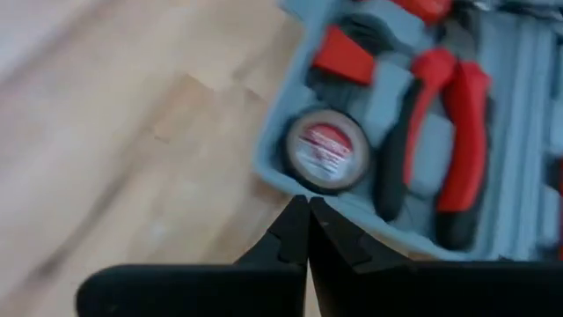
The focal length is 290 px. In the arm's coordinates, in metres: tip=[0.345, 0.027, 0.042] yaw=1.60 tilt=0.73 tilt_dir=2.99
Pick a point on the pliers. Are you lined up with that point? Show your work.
Pliers: at (449, 73)
Where the gripper would land if lowered vertically: (292, 226)
Error right in the picture: about 0.090 m
Error up in the picture: about 0.085 m
Picture right, in the arm's axes = (cos(yaw), sin(yaw)) = (cos(1.60), sin(1.60)) = (-0.029, 1.000)
Picture up, in the arm's axes = (-sin(yaw), cos(yaw)) = (-1.000, -0.029)
Move = error right * picture right + error up * picture up = 0.090 * (-0.029, 1.000) + 0.085 * (-1.000, -0.029) = (-0.088, 0.088) m
Target = tip + move = (0.345, 0.027) + (-0.088, 0.088) = (0.257, 0.115) m
Distance to move = sqrt((-0.088)^2 + 0.088^2) = 0.124 m
Lined up (within 0.02 m)? 0.124 >= 0.02, so no
